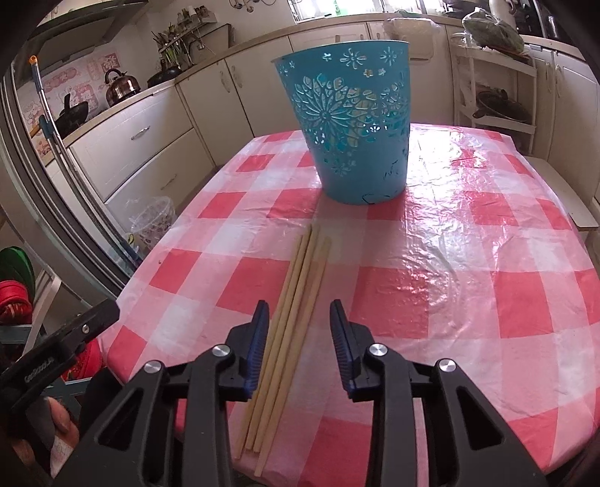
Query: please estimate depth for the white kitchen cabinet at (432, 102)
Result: 0.794 m.
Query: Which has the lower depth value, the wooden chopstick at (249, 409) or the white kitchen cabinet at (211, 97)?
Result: The wooden chopstick.
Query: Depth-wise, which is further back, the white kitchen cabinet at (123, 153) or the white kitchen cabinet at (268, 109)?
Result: The white kitchen cabinet at (268, 109).
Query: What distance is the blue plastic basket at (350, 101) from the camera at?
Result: 0.145 m.
